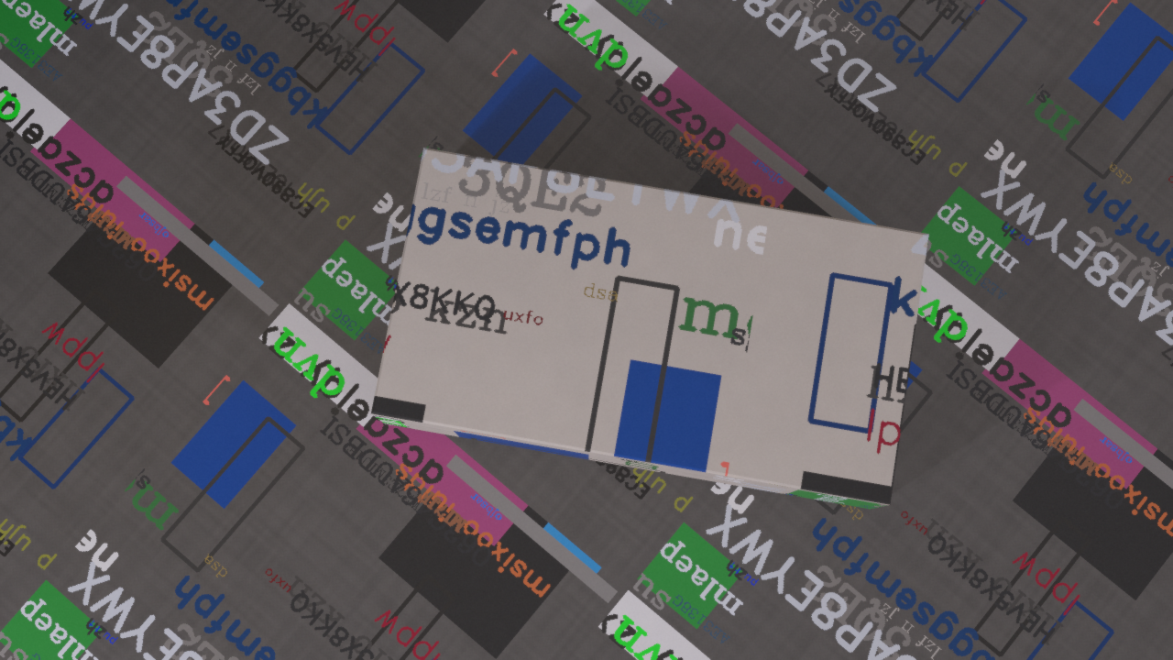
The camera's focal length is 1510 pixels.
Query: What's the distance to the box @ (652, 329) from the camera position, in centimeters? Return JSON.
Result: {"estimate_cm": 49.9}
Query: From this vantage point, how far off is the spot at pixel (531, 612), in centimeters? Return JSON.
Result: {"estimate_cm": 52.1}
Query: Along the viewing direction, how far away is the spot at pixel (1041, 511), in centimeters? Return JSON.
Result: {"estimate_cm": 52.7}
